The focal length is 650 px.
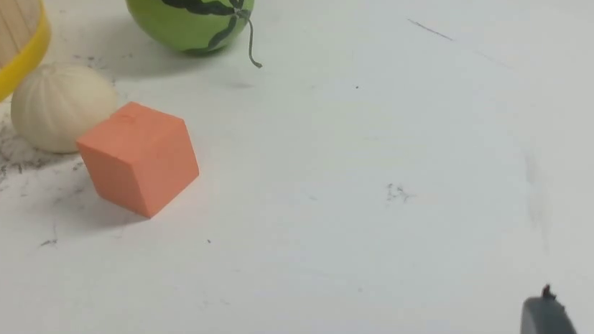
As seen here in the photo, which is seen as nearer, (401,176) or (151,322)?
(151,322)

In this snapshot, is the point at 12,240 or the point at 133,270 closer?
the point at 133,270

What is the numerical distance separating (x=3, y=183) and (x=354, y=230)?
0.185 meters

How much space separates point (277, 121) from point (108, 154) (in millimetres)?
99

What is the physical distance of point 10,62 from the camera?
0.407 metres

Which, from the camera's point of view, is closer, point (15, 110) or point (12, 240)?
point (12, 240)

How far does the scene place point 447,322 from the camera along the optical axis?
25.3 cm

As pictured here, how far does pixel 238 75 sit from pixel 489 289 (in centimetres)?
21.0

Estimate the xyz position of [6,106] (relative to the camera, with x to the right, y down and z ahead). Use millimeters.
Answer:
(-169, -35, 403)

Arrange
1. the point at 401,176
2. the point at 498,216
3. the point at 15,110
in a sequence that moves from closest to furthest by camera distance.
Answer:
the point at 498,216
the point at 401,176
the point at 15,110

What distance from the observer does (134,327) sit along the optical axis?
272 millimetres

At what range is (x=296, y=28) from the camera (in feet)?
1.431

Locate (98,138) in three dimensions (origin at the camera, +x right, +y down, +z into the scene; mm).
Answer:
(-89, -13, 306)

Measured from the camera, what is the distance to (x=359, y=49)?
1.338 ft

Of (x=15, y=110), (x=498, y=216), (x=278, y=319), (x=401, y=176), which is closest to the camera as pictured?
(x=278, y=319)

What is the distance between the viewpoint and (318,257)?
0.287 m

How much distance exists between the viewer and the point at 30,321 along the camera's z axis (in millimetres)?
282

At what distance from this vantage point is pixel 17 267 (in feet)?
1.002

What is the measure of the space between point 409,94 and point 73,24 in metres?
0.246

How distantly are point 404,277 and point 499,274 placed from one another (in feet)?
0.132

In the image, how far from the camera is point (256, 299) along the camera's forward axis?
27.4 cm

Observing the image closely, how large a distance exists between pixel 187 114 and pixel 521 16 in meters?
0.221

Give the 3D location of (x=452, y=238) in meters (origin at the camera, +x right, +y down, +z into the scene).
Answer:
(0.069, 0.032, 0.284)
